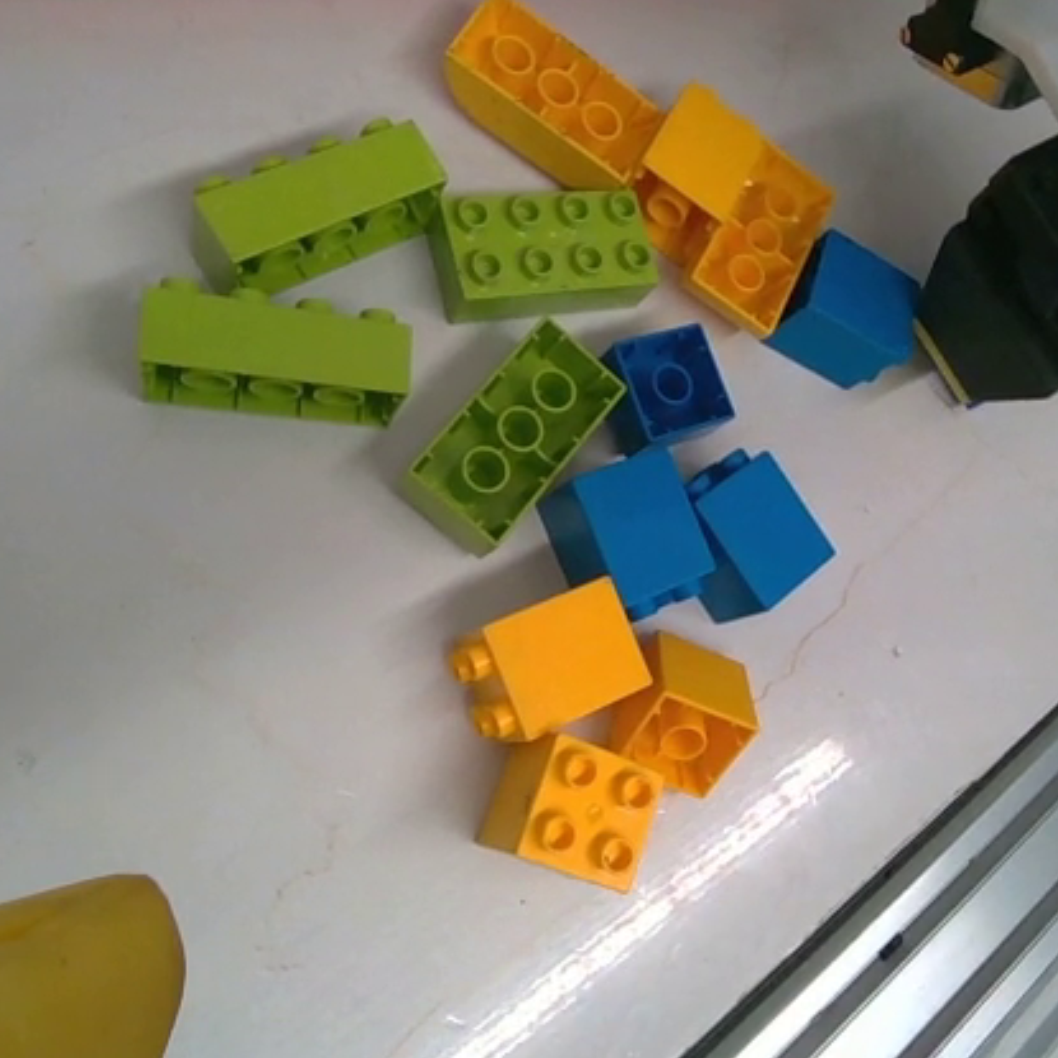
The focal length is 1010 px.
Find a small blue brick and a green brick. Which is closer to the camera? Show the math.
Small blue brick: pixel (847, 322), depth ≈ 32.3 cm
Green brick: pixel (518, 253), depth ≈ 29.0 cm
Compare the depths: 29.0 < 32.3
Closer: green brick
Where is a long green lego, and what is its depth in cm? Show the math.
Position in the image: (495, 457)
Edge pixels: (438, 523), (588, 353)
Span in the image = √((588 - 438)² + (523 - 353)²) = 227 px
Actual span ≈ 6.7 cm
Depth = focal length · actual span / span in the image = 1010 · 6.7 / 227 = 29.8 cm
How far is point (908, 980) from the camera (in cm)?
32.6
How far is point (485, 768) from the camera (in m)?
0.278
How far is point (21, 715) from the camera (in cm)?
23.4
